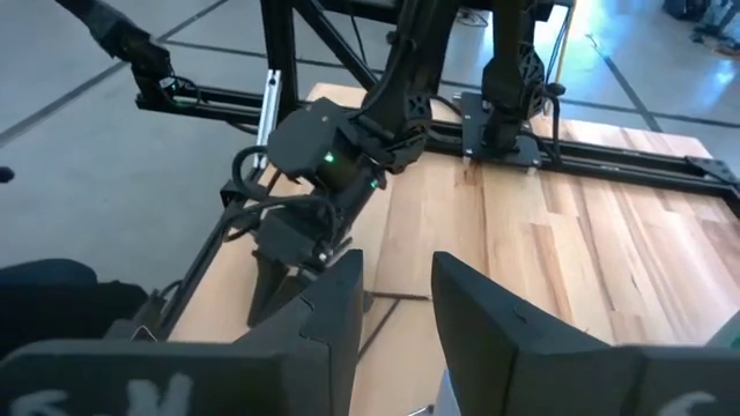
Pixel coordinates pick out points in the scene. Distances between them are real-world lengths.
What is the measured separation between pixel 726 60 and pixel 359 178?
14.765 ft

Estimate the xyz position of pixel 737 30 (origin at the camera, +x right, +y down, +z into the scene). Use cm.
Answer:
(354.3, -171.9, 357.3)

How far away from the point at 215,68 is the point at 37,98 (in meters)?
1.00

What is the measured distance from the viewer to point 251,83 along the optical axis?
2.42m

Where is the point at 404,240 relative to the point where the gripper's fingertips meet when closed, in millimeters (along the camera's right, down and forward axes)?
(38, 22, 382)

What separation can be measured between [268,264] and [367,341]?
0.427ft

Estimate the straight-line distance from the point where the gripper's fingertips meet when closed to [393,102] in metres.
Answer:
0.28

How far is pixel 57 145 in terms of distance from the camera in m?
1.85

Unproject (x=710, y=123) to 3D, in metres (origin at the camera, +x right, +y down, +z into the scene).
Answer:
(2.315, -0.587, 2.499)

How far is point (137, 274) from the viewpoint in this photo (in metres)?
1.36

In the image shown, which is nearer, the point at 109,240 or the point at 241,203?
the point at 241,203

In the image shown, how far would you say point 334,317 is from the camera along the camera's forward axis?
0.218 feet

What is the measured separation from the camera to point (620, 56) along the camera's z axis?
323.8 centimetres

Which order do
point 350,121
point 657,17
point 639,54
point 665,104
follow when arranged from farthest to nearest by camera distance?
point 657,17 > point 639,54 > point 665,104 > point 350,121

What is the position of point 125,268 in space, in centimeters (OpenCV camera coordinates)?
(-89.2, 21.6, 137.0)

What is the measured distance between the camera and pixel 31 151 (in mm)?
1801

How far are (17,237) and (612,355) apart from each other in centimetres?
197.0

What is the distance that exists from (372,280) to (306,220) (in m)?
0.13

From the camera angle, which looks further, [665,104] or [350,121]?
[665,104]

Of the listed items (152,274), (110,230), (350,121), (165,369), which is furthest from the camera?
(110,230)

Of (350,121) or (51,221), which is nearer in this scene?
(350,121)

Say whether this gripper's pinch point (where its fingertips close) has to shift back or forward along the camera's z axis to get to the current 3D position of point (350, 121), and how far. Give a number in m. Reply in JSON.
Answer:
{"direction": "forward", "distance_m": 0.242}

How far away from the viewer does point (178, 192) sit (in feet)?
5.47

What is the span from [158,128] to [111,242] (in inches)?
31.10

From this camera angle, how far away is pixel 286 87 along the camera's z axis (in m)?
0.59

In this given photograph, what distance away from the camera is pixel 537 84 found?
0.51 meters

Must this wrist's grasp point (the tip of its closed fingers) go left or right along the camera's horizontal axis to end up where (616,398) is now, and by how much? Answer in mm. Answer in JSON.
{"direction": "right", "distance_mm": 17}
